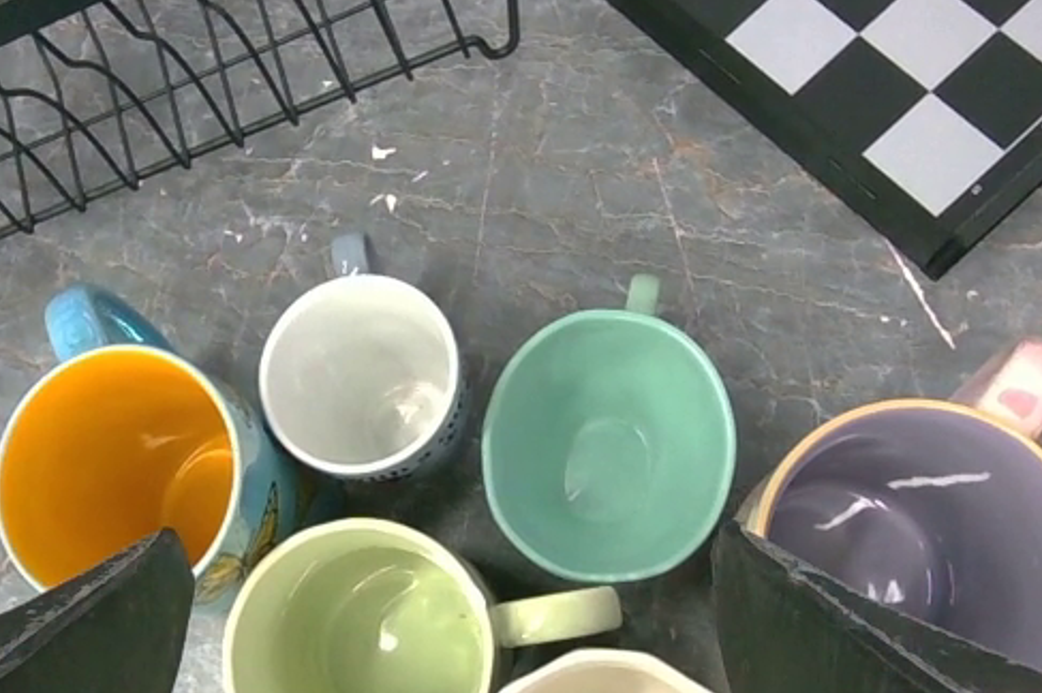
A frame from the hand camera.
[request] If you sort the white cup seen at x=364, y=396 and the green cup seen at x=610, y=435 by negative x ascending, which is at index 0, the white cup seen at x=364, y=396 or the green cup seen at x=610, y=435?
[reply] The green cup
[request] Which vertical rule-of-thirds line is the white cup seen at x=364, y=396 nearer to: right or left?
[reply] Left
